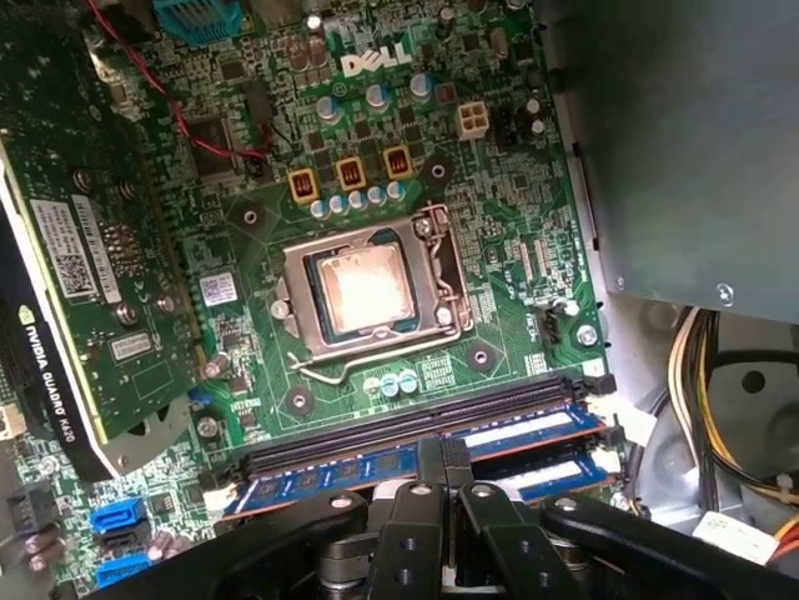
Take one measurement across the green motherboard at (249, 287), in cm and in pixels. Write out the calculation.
Actual size ≈ 17.7 cm
Edge pixels: (55, 297), (586, 271)
Apparent size = √((586 − 55)² + (297 − 271)²) = 532 px
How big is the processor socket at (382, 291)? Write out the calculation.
Actual size ≈ 7.3 cm
Edge pixels: (283, 321), (461, 269)
Apparent size = √((461 − 283)² + (321 − 269)²) = 185 px
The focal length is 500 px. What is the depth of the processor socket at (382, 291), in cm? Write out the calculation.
Depth = focal length × actual size / apparent size = 500 × 7.3 / 185 = 19.7 cm
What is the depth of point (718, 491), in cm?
21.1
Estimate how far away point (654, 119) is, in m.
0.143
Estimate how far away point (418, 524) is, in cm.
9.8
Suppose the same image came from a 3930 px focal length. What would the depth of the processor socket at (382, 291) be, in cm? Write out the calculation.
Depth = focal length × actual size / apparent size = 3930 × 7.3 / 185 = 155.1 cm
